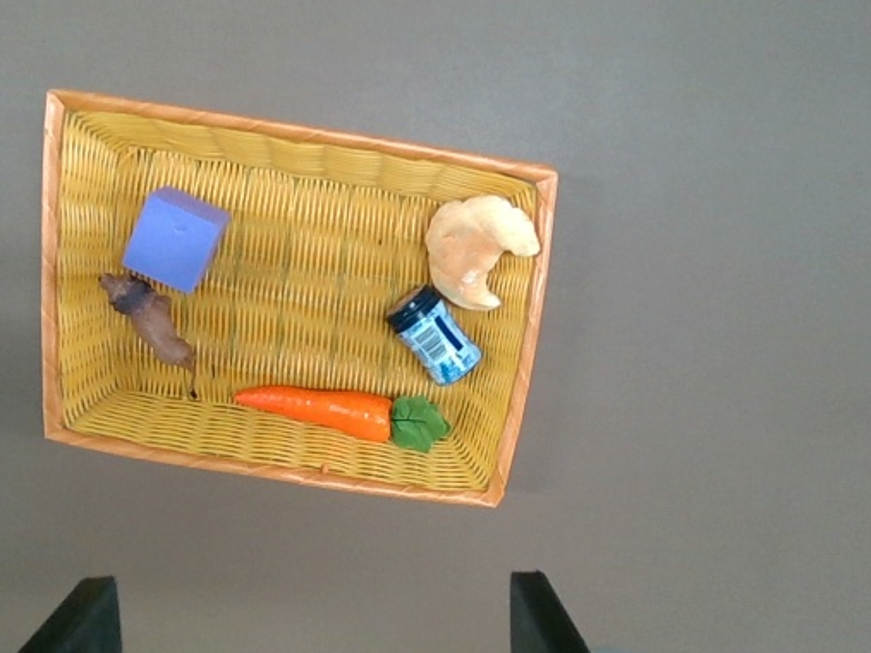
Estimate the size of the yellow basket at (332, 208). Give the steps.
Real size ≈ 39.4 cm
Opposite edges: (44, 265), (536, 341)
Apparent size = √((536 - 44)² + (341 - 265)²) = 498 px
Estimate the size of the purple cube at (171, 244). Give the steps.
Real size ≈ 7.2 cm
Opposite edges: (156, 279), (192, 197)
Apparent size = √((192 - 156)² + (279 - 197)²) = 90 px
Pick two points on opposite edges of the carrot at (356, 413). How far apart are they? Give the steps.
Real size ≈ 19.2 cm
Opposite edges: (236, 393), (449, 429)
Apparent size = √((449 - 236)² + (429 - 393)²) = 216 px
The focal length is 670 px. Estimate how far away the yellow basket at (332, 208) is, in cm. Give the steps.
Depth = focal length × real size / apparent size = 670 × 39.4 / 498 = 53.0 cm
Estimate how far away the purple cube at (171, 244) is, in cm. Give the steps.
Depth = focal length × real size / apparent size = 670 × 7.2 / 90 = 53.6 cm
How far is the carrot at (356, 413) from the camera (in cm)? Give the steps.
Depth = focal length × real size / apparent size = 670 × 19.2 / 216 = 59.6 cm
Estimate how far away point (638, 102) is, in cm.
55.2
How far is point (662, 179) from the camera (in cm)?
56.5
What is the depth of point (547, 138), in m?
0.56
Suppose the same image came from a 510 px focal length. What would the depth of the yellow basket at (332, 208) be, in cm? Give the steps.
Depth = focal length × real size / apparent size = 510 × 39.4 / 498 = 40.3 cm
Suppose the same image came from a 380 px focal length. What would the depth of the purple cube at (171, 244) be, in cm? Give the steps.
Depth = focal length × real size / apparent size = 380 × 7.2 / 90 = 30.4 cm
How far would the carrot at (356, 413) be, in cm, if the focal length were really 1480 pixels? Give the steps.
Depth = focal length × real size / apparent size = 1480 × 19.2 / 216 = 131.6 cm
